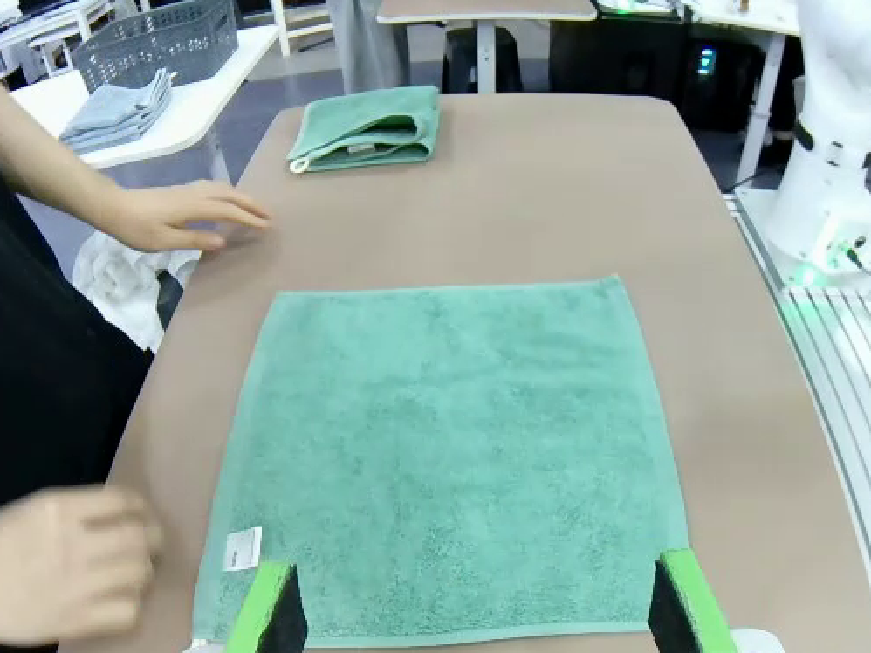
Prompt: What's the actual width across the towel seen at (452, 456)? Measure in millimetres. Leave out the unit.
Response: 350

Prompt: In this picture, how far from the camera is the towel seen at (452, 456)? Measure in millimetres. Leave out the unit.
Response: 474

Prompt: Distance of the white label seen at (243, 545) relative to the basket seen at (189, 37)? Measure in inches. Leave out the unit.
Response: 38.8

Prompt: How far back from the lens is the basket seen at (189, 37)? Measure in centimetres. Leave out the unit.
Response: 94.2

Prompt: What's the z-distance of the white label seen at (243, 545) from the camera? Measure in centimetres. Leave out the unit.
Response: 42.9

